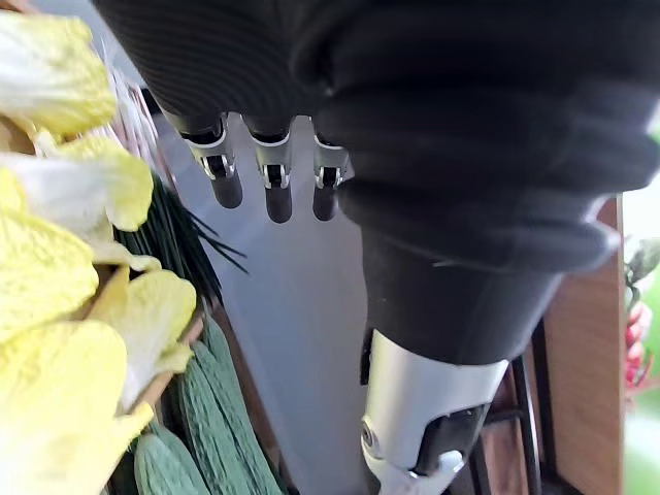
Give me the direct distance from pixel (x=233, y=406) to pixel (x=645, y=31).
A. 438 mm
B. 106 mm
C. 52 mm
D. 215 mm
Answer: A
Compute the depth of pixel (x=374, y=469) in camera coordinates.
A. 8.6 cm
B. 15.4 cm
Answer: A
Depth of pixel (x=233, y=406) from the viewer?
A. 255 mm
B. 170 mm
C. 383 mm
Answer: C
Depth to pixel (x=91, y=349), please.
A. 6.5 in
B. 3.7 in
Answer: A
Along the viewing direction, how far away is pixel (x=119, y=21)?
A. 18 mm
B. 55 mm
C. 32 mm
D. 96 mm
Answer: B
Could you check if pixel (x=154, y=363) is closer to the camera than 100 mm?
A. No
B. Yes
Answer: A
